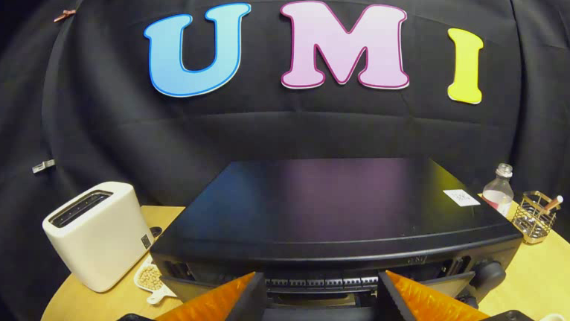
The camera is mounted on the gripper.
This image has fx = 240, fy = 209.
**Question:** What distance separates the small white label located at (461, 197) from the camera in inches? Round it. Answer in a sentence.
**Answer:** I'd estimate 8in.

**Question:** What distance separates point (432, 193) from the camera in inches? Round it. Answer in a sentence.
**Answer:** I'd estimate 8in.

**Question:** What distance separates the black box-shaped toaster oven located at (333, 214) from the camera in inches? Round it. Answer in a sentence.
**Answer:** I'd estimate 8in.

**Question:** What distance separates the round black knob located at (488, 272) from the camera in inches? Round it. Answer in a sentence.
**Answer:** I'd estimate 5in.

**Question:** What distance separates point (527, 189) from the camera in inches? Round it. Answer in a sentence.
**Answer:** I'd estimate 25in.

**Question:** What distance separates point (173, 315) from the camera in inches? Round it. Answer in a sentence.
**Answer:** I'd estimate 3in.

**Question:** Does point (132, 199) lie farther from the camera than point (343, 134)? Yes or no?
**Answer:** No.

